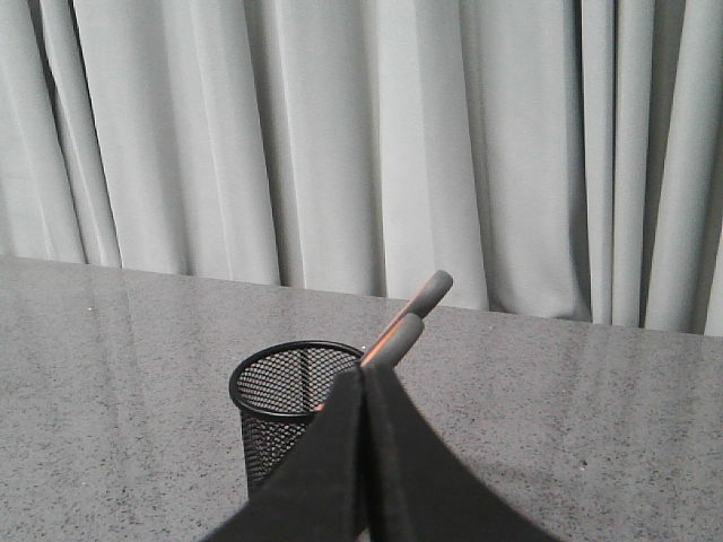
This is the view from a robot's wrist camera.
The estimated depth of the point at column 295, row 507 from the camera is 6.7 centimeters.
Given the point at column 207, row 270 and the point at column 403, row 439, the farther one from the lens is the point at column 207, row 270.
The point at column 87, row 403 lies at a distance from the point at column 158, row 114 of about 42.1 centimeters.
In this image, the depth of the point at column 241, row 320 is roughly 65.4 centimeters.
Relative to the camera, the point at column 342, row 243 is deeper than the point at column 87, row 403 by 22.4 centimeters.
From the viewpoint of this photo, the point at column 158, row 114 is 75.9 centimeters away.
